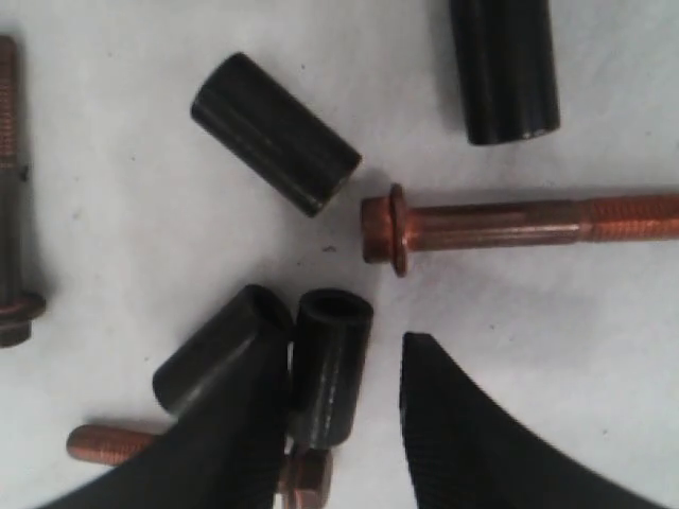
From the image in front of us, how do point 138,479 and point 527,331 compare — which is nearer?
point 138,479

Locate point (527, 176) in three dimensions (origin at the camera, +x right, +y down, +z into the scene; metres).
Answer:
(0.044, -0.013, 0.123)

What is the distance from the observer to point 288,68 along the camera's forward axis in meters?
0.125

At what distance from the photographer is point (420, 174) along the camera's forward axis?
4.97 inches

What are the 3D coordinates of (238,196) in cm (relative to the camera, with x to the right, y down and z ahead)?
(-2.6, -0.9, 13.5)

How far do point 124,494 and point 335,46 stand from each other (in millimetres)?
99

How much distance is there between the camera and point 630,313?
0.417 feet

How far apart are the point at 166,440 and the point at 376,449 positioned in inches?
3.40

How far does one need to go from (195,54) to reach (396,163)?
5.6 cm

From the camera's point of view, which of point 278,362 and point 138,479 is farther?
point 278,362

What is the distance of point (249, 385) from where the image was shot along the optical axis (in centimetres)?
9.0

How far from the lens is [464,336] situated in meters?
0.136

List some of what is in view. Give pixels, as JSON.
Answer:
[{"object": "neighbour sleeve", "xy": [219, 361]}]

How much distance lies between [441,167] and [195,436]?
0.264 feet

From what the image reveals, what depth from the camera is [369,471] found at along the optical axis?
14.9 cm

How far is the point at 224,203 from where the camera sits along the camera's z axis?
136 millimetres

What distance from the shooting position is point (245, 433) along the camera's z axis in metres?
0.078
